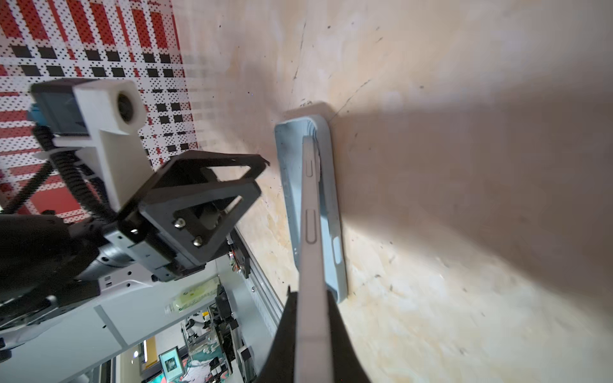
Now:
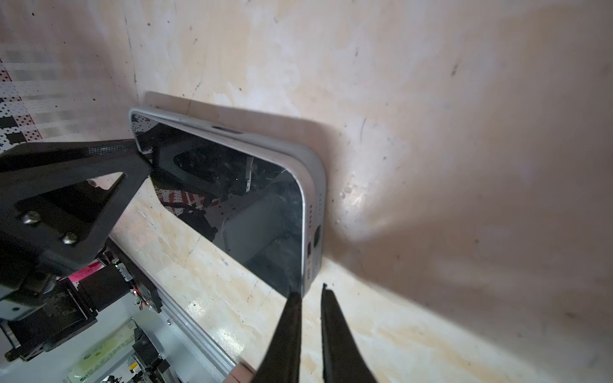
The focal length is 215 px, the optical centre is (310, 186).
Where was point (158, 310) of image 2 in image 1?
[246, 276]
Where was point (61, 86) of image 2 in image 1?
[223, 81]
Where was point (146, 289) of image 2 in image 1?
[242, 255]
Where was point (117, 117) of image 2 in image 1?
[264, 108]
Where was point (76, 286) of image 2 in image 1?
hidden
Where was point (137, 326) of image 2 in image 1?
[220, 283]
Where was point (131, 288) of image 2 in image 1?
[229, 250]
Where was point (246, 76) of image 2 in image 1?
[437, 73]
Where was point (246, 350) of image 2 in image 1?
hidden
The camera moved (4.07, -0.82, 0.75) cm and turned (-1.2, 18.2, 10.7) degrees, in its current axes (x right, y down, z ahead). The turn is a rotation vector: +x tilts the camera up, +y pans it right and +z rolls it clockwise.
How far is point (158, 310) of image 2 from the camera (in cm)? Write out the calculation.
Match in image 1: (246, 276)
Lens distortion: small, but non-square pixels can throw off triangulation
Estimated depth ≈ 39.0 cm
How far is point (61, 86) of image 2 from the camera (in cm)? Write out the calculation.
Match in image 1: (223, 81)
Lens distortion: small, but non-square pixels can throw off triangulation
Estimated depth ≈ 24.4 cm
